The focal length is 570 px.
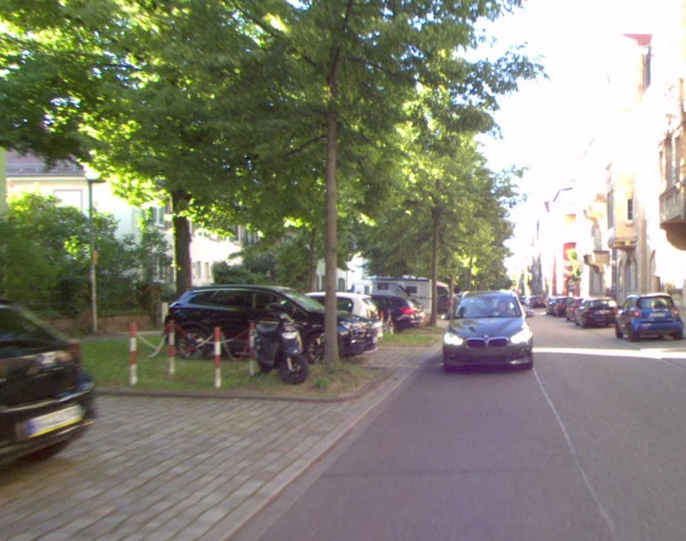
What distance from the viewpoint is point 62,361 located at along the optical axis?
554cm

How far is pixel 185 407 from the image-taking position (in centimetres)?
865

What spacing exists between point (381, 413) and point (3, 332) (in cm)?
451

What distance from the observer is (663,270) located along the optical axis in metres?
24.1

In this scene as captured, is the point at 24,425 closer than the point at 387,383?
Yes

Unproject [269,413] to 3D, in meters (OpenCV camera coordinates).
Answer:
(-0.88, 1.95, 8.21)

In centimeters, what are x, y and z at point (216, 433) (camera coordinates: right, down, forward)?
(-135, 191, 720)

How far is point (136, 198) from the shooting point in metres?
22.0

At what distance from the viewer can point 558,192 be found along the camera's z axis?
70.6 metres

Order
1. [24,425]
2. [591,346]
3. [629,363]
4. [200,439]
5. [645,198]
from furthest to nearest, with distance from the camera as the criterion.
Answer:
1. [645,198]
2. [591,346]
3. [629,363]
4. [200,439]
5. [24,425]

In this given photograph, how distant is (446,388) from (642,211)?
75.6 feet

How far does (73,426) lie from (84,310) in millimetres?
15003

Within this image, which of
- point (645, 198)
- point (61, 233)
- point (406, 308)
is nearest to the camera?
point (406, 308)

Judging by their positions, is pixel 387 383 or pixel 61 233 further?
pixel 61 233

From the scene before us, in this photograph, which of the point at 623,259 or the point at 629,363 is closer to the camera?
the point at 629,363

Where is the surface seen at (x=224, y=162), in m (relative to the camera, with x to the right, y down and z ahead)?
(-1.86, -1.87, 11.08)

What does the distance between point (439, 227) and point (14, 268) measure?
45.4 feet

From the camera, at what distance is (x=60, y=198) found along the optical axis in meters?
29.6

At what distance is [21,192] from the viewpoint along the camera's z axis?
2442 cm

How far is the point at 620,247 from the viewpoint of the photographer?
29001mm

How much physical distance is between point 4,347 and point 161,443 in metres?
2.07

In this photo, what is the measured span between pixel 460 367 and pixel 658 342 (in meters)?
10.2

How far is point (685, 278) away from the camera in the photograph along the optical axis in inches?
798
